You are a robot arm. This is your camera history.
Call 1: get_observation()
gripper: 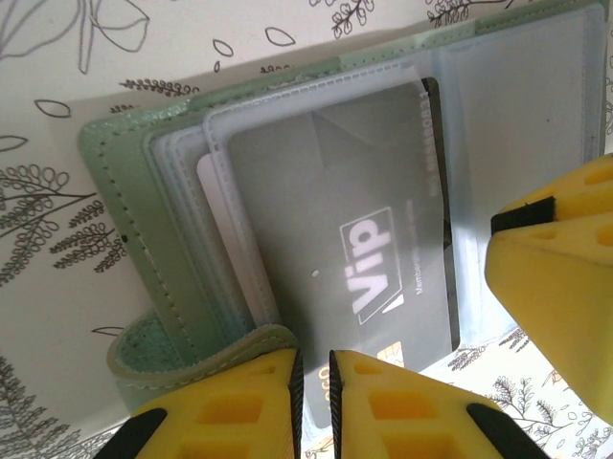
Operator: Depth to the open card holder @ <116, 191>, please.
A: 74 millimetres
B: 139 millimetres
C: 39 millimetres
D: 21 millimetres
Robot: A
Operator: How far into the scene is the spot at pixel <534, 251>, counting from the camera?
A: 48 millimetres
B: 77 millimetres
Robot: B
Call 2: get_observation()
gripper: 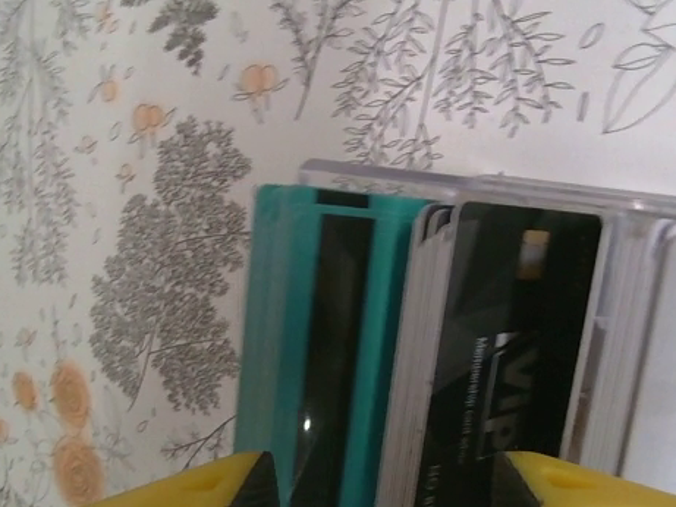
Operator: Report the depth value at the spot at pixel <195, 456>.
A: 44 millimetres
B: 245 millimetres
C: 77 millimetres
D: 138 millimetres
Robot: B
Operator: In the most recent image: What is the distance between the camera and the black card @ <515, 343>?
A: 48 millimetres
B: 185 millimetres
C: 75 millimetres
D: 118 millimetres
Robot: D
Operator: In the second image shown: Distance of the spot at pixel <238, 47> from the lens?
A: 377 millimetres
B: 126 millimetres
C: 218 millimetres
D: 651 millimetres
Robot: C
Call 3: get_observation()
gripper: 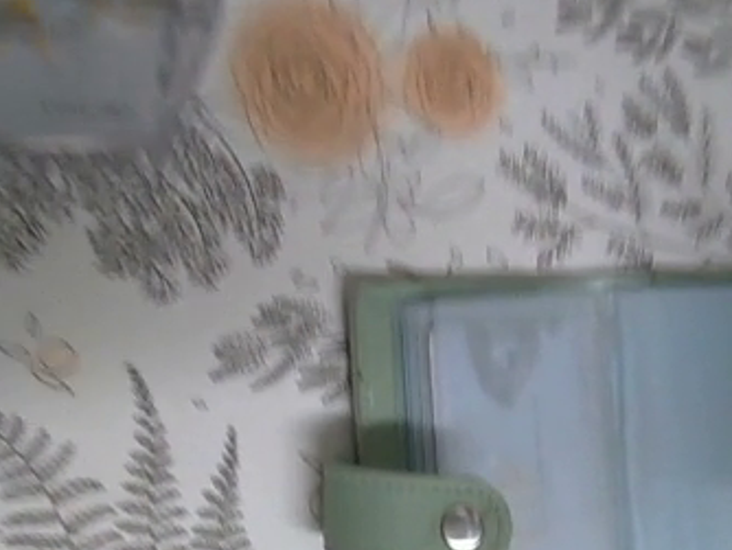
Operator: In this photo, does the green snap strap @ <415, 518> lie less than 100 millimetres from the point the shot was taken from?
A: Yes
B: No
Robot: B
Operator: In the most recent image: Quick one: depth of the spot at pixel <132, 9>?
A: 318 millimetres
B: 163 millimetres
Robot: B
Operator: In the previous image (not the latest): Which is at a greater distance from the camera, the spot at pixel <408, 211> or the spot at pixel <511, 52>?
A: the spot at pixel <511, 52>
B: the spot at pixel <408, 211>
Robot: A
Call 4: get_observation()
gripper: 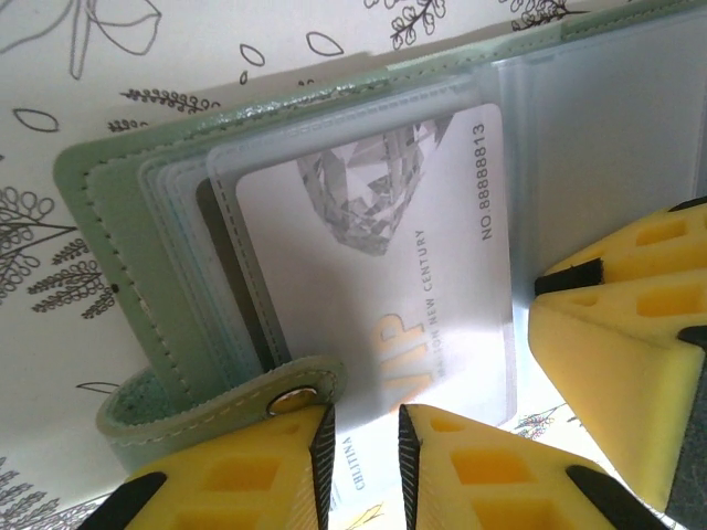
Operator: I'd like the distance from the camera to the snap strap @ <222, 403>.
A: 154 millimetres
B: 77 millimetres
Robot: B
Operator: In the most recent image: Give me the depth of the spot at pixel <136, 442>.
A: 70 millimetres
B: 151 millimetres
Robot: A
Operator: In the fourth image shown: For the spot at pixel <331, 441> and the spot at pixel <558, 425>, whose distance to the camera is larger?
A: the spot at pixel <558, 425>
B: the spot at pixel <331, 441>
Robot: A
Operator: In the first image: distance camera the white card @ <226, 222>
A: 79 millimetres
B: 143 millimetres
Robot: A
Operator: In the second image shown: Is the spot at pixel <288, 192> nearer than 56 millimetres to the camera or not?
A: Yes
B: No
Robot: B
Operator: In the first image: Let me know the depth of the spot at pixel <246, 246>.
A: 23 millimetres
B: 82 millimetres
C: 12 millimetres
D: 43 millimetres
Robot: B
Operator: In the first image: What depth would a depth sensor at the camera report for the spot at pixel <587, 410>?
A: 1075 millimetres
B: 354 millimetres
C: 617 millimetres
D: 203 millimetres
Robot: D
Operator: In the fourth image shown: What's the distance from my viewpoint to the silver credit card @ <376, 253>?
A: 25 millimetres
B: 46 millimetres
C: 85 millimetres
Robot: C
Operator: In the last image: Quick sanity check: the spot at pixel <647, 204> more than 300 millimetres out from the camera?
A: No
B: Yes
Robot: A
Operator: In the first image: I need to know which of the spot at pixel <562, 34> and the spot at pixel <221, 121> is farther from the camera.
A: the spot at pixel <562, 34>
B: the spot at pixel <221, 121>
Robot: A
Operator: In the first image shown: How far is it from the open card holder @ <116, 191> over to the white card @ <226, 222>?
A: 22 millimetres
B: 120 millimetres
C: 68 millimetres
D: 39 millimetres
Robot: A
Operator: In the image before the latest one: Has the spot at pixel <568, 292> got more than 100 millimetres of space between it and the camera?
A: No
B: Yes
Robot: B
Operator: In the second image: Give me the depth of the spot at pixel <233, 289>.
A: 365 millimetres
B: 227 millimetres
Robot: B
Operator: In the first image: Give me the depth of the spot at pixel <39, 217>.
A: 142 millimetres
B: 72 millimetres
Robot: B
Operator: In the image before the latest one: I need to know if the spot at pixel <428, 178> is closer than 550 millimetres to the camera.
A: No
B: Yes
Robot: B
